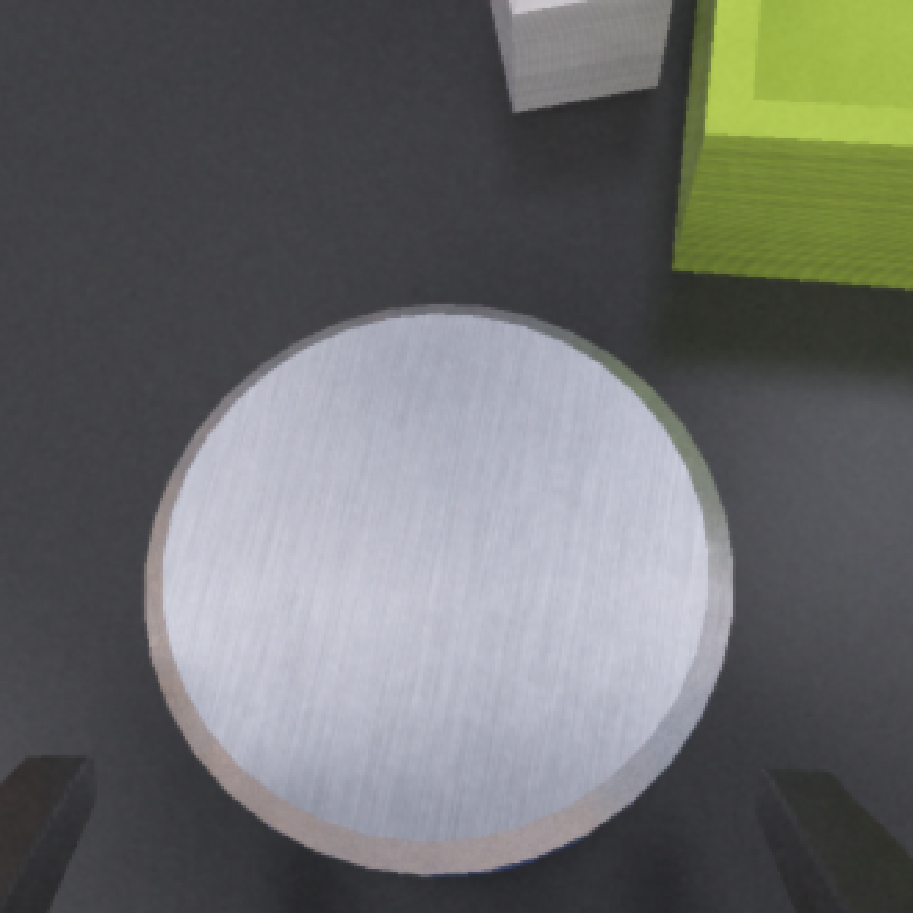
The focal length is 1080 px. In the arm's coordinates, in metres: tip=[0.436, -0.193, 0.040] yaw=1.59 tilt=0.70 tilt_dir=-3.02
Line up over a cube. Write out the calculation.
Cube: pixel (579, 40)
Where the gripper would land if lowered vertically: (441, 801)
Offset right in the image: about 0.024 m
Offset up in the image: about 0.138 m
Image right, in the arm's axes = (cos(yaw), sin(yaw)) = (cos(1.59), sin(1.59)) = (-0.019, 1.000)
Image up, in the arm's axes = (-sin(yaw), cos(yaw)) = (-1.000, -0.019)
Move = offset right * image right + offset up * image up = 0.024 * (-0.019, 1.000) + 0.138 * (-1.000, -0.019) = (-0.138, 0.021) m
Target = tip + move = (0.436, -0.193) + (-0.138, 0.021) = (0.298, -0.172) m
Length of the move = sqrt((-0.138)^2 + 0.021^2) = 0.140 m
Already lined up (within 0.02 m)? 0.140 >= 0.02, so no
